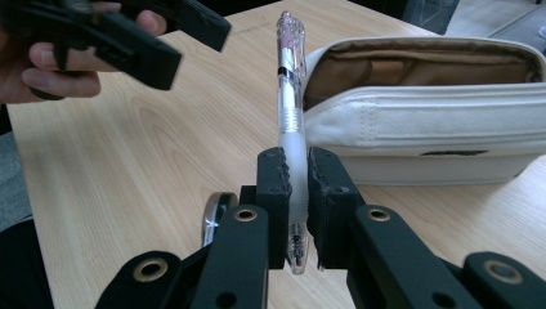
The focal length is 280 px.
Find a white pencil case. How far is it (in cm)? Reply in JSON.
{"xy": [425, 106], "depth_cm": 16.2}
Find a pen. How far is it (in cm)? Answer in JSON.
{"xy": [290, 34], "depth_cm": 15.2}
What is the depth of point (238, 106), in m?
0.335
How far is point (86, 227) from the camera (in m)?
0.227
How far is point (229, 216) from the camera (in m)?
0.067
